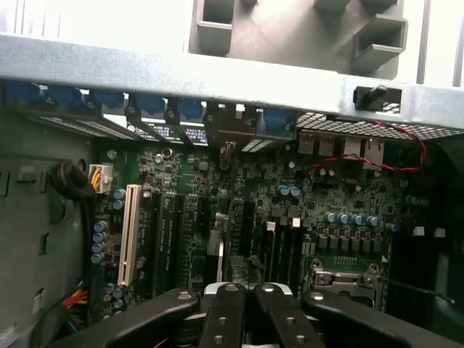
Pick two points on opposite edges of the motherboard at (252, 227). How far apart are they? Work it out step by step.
Actual span: about 27.4 cm
Endpoints: (94, 230), (398, 226)
Apparent span = sqrt((398 - 94)^2 + (230 - 226)^2) = 304 px
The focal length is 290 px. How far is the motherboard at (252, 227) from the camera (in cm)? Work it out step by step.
Depth = focal length * actual span / apparent span = 290 * 27.4 / 304 = 26.1 cm
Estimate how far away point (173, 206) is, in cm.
25.6
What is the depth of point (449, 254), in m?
0.26
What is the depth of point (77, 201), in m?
0.20
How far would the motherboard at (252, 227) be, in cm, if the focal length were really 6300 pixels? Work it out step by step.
Depth = focal length * actual span / apparent span = 6300 * 27.4 / 304 = 567.8 cm
